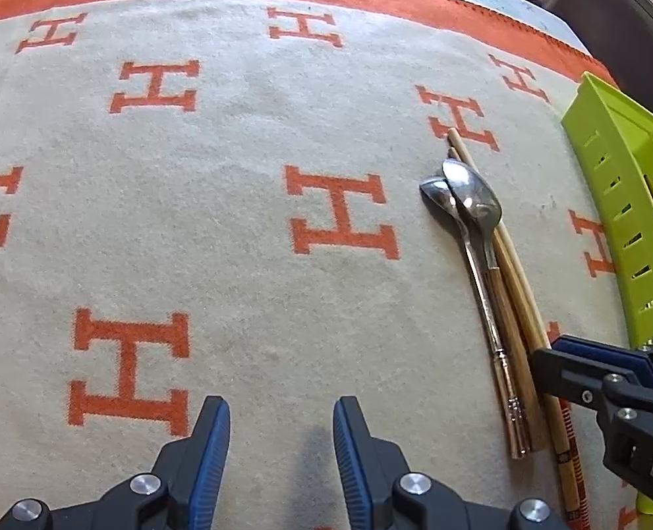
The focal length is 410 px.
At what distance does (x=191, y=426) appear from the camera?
0.13 m

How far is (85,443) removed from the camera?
0.373 ft

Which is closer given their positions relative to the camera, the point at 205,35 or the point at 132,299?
the point at 132,299

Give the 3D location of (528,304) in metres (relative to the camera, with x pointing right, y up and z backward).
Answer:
(0.096, -0.017, -0.174)

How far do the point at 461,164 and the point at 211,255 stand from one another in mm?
134

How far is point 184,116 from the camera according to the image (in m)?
0.18

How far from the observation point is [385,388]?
0.15 m

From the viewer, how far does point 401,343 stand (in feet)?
0.52

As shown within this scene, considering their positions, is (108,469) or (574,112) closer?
(108,469)

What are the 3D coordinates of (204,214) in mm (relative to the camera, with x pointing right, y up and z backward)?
(-50, 22, -161)

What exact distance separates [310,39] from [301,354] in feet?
0.64

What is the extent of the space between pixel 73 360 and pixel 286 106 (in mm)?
156

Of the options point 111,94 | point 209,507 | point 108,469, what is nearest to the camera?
point 209,507

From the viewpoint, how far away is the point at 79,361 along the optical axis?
4.92 inches

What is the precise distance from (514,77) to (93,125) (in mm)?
295

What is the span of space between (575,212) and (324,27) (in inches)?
7.88

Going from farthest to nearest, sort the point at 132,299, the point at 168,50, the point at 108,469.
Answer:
1. the point at 168,50
2. the point at 132,299
3. the point at 108,469

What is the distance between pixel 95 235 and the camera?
5.76 inches

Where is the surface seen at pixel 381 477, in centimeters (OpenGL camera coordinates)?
(1.3, -4.7, -8.1)

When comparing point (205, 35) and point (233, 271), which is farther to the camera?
point (205, 35)

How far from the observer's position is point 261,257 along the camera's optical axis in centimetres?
15.9

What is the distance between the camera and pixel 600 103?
0.22 m

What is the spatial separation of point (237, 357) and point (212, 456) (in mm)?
53
